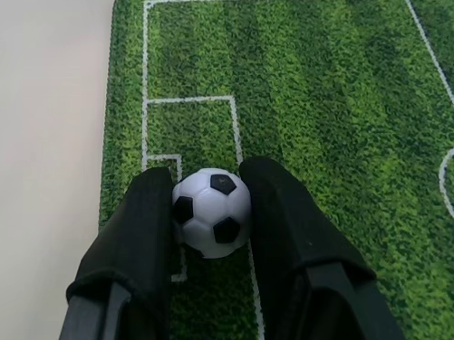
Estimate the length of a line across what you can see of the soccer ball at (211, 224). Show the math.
Actual span ≈ 2.1 cm
Edges: (211, 168), (211, 258)
Span in pixels = 258 - 168 = 90 px
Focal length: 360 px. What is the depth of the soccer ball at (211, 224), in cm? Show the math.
Depth = focal length * actual span / span in pixels = 360 * 2.1 / 90 = 8.4 cm
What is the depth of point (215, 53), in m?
0.134
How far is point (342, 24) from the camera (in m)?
0.141
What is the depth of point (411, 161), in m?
0.112
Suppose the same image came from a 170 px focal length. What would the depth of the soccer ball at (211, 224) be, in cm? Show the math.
Depth = focal length * actual span / span in pixels = 170 * 2.1 / 90 = 4.0 cm
